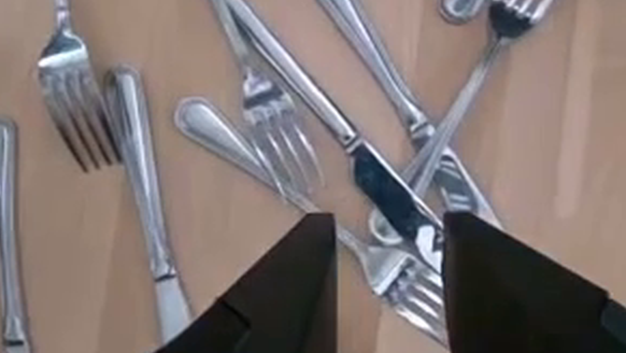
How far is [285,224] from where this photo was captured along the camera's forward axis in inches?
14.36

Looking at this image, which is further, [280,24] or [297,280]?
[280,24]

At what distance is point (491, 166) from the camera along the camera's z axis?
365mm

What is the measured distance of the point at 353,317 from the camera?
0.363 meters

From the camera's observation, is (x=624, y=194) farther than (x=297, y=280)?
Yes

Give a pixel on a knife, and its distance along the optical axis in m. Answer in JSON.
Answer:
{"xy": [390, 194], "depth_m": 0.361}

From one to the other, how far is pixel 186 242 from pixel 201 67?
91 millimetres

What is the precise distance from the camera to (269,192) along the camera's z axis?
0.365 meters

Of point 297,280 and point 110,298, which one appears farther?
point 110,298

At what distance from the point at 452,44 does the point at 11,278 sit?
0.257 m

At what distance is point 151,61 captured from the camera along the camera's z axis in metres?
0.367

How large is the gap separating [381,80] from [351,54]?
2.1 centimetres

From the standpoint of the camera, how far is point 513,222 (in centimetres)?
36.5

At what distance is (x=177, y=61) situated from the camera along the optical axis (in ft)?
1.203

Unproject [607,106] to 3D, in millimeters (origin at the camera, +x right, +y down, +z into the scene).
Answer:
(155, -37, 366)

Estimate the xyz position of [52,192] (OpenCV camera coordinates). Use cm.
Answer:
(-13.4, 0.8, 36.4)

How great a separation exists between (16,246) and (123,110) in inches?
3.47

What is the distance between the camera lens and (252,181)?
36.5 cm
